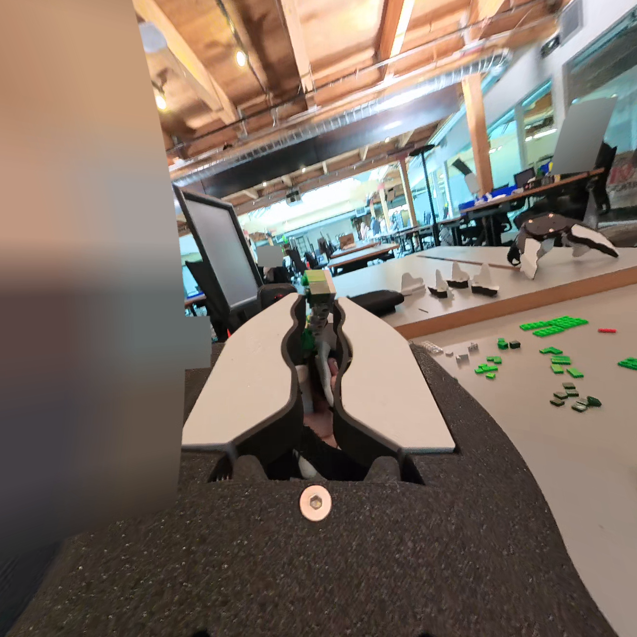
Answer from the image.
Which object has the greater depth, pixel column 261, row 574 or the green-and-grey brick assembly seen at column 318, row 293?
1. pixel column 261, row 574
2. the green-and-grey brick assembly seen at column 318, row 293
2.
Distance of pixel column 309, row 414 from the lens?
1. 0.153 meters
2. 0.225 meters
2.
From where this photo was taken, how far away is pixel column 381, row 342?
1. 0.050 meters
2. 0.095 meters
2.
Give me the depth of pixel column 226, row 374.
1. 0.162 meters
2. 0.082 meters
2.
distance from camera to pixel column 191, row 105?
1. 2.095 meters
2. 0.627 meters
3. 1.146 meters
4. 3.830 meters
4.
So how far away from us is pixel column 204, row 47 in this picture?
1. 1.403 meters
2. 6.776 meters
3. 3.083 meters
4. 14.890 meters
3.
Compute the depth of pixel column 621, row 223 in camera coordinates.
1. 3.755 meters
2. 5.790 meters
1.
